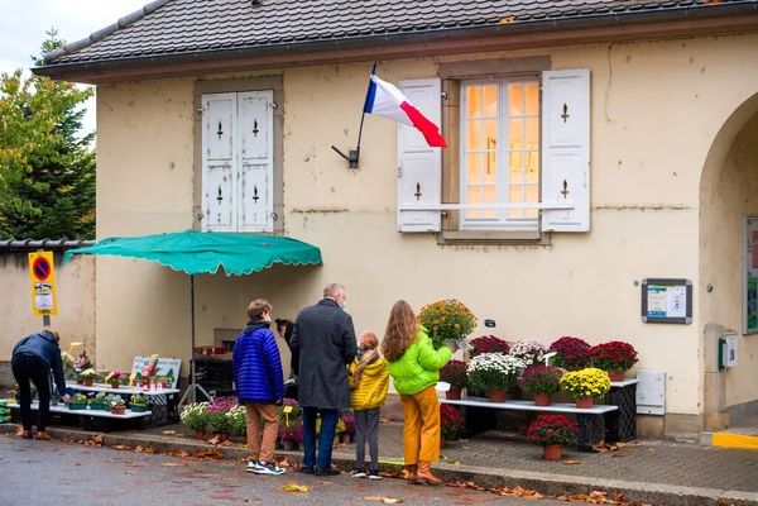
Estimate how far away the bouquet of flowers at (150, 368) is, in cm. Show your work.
Edge pixels: (152, 354), (149, 379)
Physical size ≈ 30.9 cm
Size in the image = sqrt((152 - 149)^2 + (379 - 354)^2) = 25 px
Focal length ≈ 1240 px
Depth = focal length * physical size / size in the image = 1240 * 30.9 / 25 = 1532.6 cm
